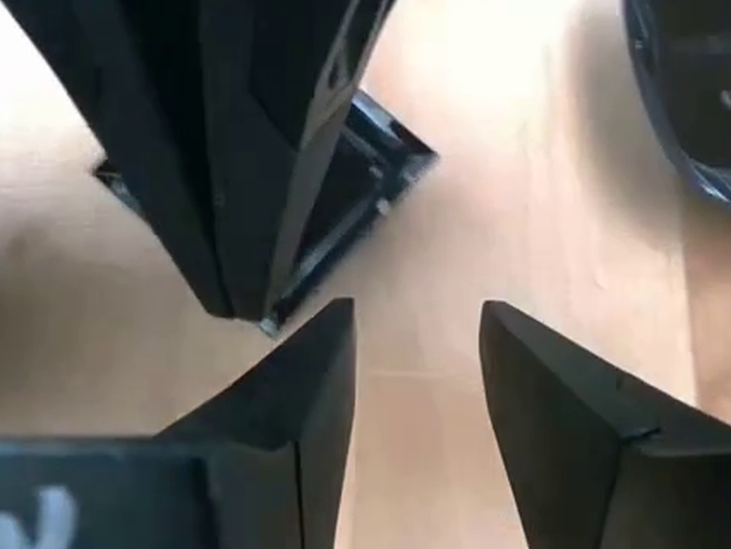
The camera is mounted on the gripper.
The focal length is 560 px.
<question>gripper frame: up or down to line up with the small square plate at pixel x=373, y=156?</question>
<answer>Up.</answer>
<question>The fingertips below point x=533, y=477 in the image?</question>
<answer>No.</answer>
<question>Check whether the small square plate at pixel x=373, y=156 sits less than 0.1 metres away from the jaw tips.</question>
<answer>Yes.</answer>
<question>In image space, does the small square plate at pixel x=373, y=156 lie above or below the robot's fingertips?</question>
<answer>Above.</answer>
